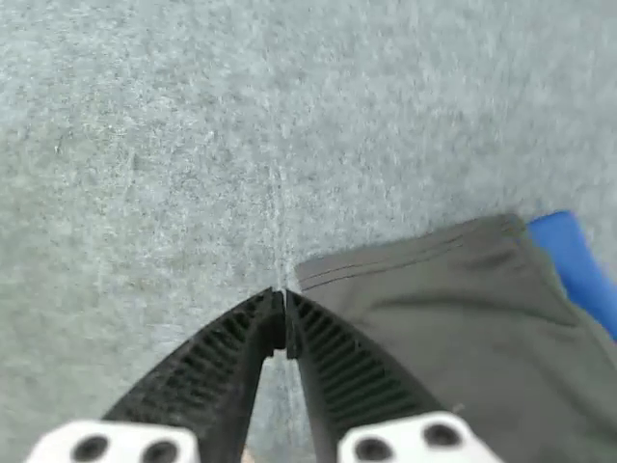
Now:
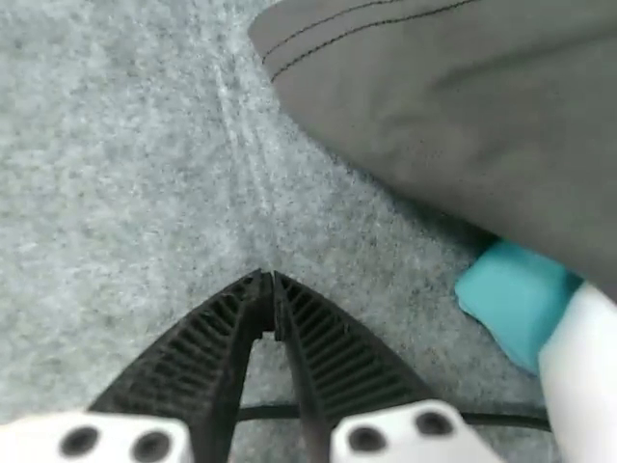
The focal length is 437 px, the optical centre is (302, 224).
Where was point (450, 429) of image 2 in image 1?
on the gripper
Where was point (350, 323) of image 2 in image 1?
on the gripper
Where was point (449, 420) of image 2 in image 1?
on the gripper
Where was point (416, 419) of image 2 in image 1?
on the gripper
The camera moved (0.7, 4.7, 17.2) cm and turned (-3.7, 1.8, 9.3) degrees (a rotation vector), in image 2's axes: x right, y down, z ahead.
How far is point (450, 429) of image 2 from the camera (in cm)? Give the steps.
Match in image 1: it moves with the camera, so can't triangulate
Estimated depth: about 7.7 cm
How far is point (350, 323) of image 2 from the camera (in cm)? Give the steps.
Match in image 1: it moves with the camera, so can't triangulate
Estimated depth: about 10.7 cm
